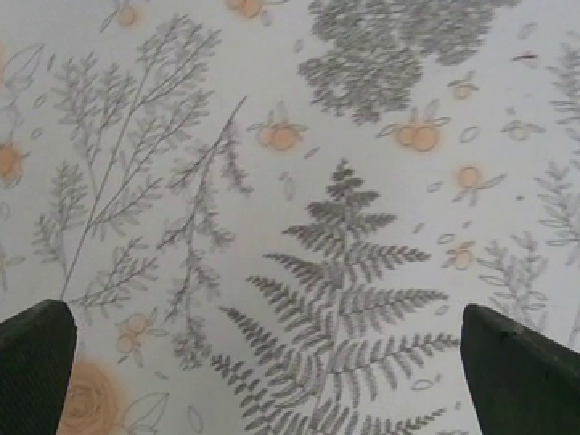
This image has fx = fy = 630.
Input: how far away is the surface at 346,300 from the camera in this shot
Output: 0.268 meters
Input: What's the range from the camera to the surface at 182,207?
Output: 0.281 meters
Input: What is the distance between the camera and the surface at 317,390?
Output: 0.267 meters
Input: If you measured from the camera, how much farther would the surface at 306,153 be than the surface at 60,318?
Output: 0.135 meters
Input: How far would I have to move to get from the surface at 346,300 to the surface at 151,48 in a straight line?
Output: 0.144 meters
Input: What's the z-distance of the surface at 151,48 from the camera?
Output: 0.288 meters
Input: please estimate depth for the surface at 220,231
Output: 0.278 meters
